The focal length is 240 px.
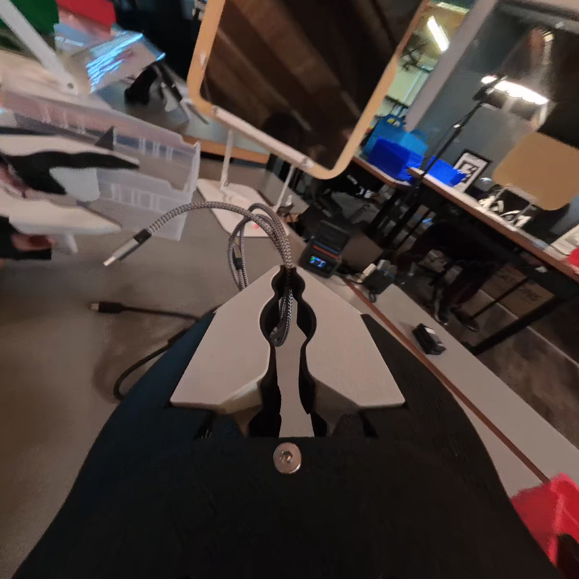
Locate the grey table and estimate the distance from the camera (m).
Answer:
(62, 391), 0.214 m

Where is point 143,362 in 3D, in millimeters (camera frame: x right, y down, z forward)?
(-151, 75, 253)

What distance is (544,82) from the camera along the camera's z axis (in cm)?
262.9

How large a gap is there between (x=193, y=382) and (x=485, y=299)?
12.612 ft

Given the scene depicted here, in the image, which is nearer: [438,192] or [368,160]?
[438,192]

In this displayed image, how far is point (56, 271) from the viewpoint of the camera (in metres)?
0.288

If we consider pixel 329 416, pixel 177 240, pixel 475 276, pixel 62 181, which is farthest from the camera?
pixel 475 276

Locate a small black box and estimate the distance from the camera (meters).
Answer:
(429,339), 0.481 meters

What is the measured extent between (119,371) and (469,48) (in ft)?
14.816

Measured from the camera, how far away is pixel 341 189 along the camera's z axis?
2.530 meters

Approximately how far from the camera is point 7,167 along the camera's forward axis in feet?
0.687

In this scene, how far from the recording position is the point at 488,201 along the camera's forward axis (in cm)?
165.7

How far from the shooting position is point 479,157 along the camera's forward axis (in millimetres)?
2011

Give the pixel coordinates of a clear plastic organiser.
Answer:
[150, 175]

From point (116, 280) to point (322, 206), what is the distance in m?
0.555

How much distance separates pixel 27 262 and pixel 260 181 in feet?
1.996

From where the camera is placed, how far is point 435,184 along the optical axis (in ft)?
4.639

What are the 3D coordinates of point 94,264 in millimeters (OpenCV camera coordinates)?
(-253, -33, 316)

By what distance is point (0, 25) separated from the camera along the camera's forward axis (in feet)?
2.051

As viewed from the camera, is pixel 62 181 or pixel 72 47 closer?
pixel 62 181
